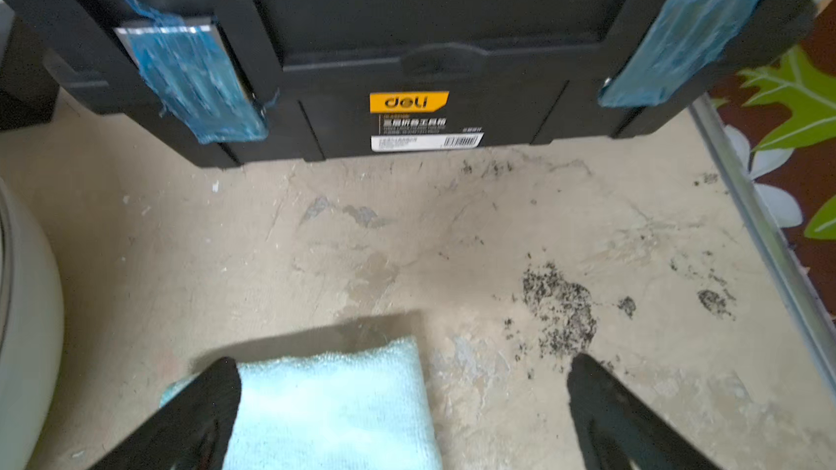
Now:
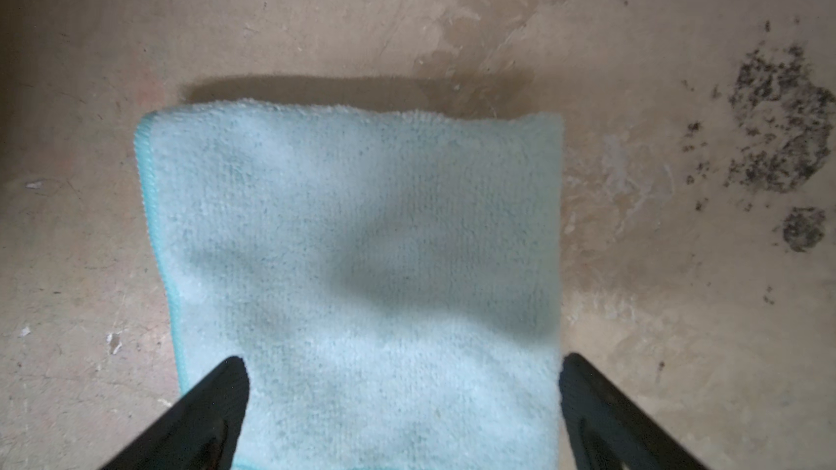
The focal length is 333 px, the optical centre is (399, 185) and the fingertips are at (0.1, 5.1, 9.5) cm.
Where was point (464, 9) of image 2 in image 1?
[359, 279]
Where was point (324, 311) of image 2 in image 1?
out of view
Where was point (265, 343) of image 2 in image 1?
out of view
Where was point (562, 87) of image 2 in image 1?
[423, 313]
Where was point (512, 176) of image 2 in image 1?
[387, 384]
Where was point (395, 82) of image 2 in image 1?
[322, 330]
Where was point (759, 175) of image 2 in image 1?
[559, 345]
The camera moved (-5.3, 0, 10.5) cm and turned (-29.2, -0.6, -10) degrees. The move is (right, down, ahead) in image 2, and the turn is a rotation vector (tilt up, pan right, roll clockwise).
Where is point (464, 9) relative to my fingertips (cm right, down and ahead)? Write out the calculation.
Match in image 1: (359, 279)
Lens distortion: small
With the camera's turn undone = (359, 279) rotated by (29.2, 0.6, 10) degrees = (362, 98)
Parallax in x = 362 - 464 = -102 px
Pixels from centre = 362 - 399 = -37 px
Depth = (focal length * move right - pixels from centre * move ahead) / parallax = (333 * (-5.3) - (-37) * 10.5) / (-102) = (-1764.9 - (-388.5)) / (-102) = -1376.4 / (-102) = 13.5 cm
Right of the camera ~ 2.6 cm
Down from the camera ~ -6.6 cm
Offset = (right, down, depth) - fingertips = (2.6, -6.6, 13.5) - (0.1, 5.1, 9.5) = (2.5, -11.7, 4.0) cm
Between the fingers? no
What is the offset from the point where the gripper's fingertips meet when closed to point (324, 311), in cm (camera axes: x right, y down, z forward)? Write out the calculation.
Match in image 1: out of view, so can't triangulate
Depth ~ 12.6 cm
Right of the camera ~ -2.8 cm
Down from the camera ~ 4.5 cm
Offset = (right, down, depth) - fingertips = (-2.8, 4.5, 12.6) - (0.1, 5.1, 9.5) = (-2.9, -0.6, 3.1) cm
Between the fingers? no
